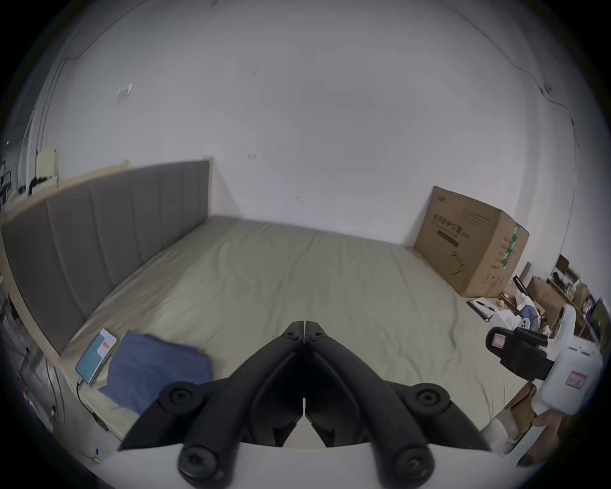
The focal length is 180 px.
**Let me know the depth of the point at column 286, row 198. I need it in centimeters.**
About 109.8 centimeters

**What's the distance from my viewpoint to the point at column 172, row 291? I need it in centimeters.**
About 44.6 centimeters

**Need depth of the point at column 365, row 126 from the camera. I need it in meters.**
About 0.900 meters

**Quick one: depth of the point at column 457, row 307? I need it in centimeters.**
About 60.7 centimeters

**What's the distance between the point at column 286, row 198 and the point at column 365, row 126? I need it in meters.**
About 0.663 meters

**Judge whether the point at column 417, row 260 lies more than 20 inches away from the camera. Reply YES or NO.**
YES

